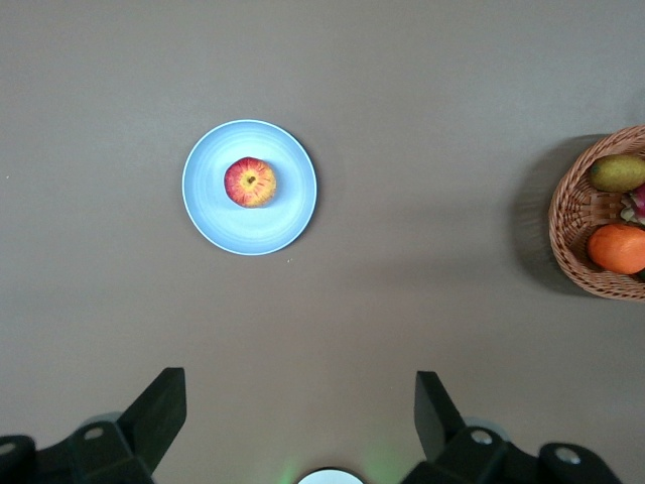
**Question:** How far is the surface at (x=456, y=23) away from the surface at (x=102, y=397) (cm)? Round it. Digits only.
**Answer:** 83

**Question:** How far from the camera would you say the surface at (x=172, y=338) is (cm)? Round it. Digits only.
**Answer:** 65

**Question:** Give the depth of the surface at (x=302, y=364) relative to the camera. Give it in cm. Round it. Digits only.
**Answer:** 66

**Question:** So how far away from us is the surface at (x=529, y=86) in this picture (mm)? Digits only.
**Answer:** 564

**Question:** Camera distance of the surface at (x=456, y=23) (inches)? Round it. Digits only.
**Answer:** 22

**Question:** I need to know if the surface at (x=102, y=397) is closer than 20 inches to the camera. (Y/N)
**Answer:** N.

